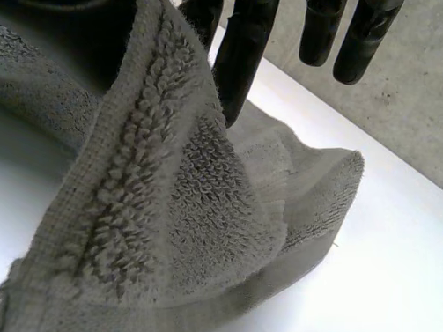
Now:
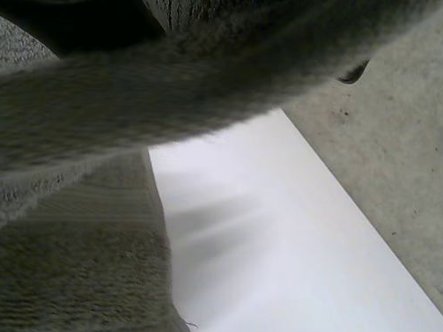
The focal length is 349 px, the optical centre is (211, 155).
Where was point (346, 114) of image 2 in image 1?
[388, 95]
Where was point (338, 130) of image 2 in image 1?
[385, 111]
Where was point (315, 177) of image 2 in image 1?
[378, 155]
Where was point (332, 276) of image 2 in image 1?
[425, 229]
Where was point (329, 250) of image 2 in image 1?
[415, 210]
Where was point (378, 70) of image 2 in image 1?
[408, 52]
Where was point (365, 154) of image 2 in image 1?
[415, 126]
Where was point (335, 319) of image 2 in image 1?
[442, 259]
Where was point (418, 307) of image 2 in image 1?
out of view
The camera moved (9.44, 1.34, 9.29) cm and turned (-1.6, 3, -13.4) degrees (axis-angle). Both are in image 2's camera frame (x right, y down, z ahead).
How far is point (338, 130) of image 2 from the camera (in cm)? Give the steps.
In image 1: (385, 111)
Lens distortion: small
Without the rotation = (385, 111) rotated by (1.6, -3, 13.4) degrees = (370, 141)
Shift in x = 370 - 338 = 32 px
Pixels from centre = 370 - 211 = 159 px
Depth = (focal length * move right - pixels from centre * move ahead) / shift = (349 * 9.44 - 159 * 9.29) / 32 = (3294.56 - 1477.11) / 32 = 1817.45 / 32 = 56.8 cm
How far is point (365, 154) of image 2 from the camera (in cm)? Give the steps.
In image 1: (415, 126)
Lens distortion: small
Without the rotation = (415, 126) rotated by (1.6, -3, 13.4) degrees = (394, 162)
Shift in x = 394 - 365 = 29 px
Pixels from centre = 394 - 211 = 183 px
Depth = (focal length * move right - pixels from centre * move ahead) / shift = (349 * 9.44 - 183 * 9.29) / 29 = (3294.56 - 1700.07) / 29 = 1594.49 / 29 = 55.0 cm
